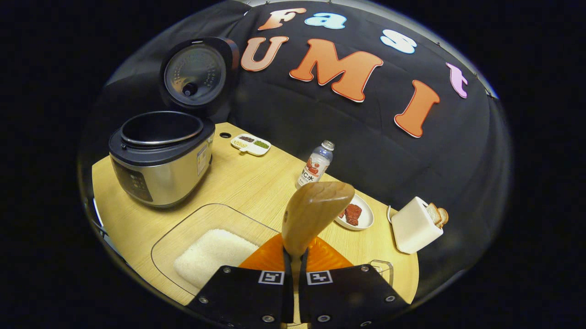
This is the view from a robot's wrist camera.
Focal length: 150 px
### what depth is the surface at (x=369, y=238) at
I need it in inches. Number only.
14.3

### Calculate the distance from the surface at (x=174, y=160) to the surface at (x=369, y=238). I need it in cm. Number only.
52.4

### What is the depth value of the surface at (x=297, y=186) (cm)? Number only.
47.6

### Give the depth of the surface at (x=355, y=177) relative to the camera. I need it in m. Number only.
0.674

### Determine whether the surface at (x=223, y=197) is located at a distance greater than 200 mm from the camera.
yes

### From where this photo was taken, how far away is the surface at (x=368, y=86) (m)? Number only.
0.476

